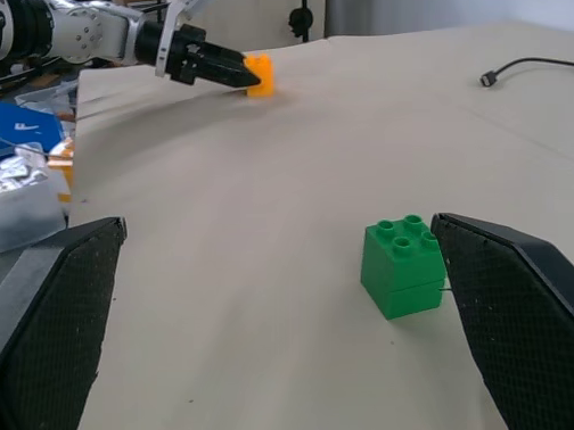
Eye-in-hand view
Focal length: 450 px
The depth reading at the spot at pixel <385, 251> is 219 mm.
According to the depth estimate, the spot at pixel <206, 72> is 469 mm from the camera.
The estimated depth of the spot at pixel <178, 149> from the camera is 396 mm.
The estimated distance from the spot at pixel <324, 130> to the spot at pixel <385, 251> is 229 mm.
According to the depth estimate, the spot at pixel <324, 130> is 426 mm from the camera.
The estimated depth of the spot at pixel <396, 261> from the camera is 212 mm.
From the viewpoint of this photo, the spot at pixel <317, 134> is 418 mm away.
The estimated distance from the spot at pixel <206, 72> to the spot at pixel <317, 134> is 146 mm.
